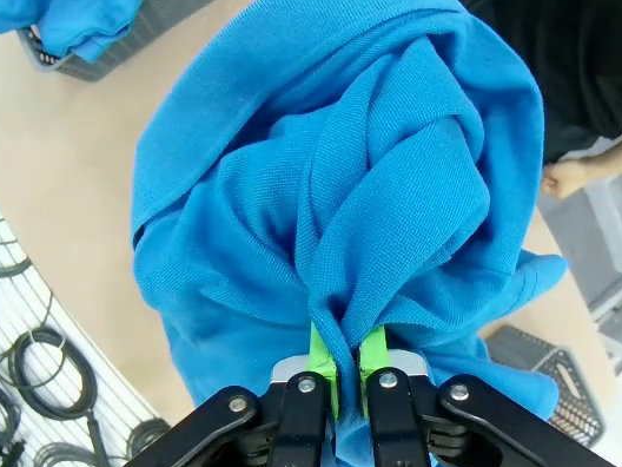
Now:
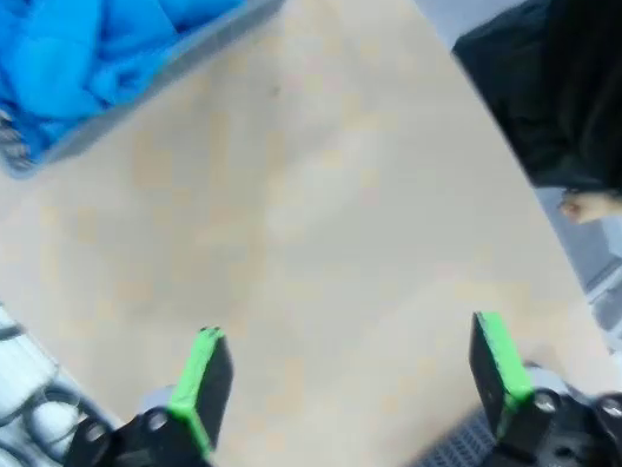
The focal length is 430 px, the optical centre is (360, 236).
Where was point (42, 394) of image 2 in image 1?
[30, 335]
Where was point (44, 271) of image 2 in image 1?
[46, 190]
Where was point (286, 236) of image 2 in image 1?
hidden
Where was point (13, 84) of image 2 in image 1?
[47, 6]
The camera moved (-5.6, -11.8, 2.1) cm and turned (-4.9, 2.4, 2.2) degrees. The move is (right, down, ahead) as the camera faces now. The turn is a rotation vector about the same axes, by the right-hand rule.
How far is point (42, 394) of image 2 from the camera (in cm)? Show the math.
Same point in image 1: (30, 335)
Lens distortion: too large to triangulate
Estimated depth ≈ 53.3 cm
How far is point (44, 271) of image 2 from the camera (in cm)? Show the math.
Same point in image 1: (46, 190)
Lens distortion: too large to triangulate
Estimated depth ≈ 39.0 cm
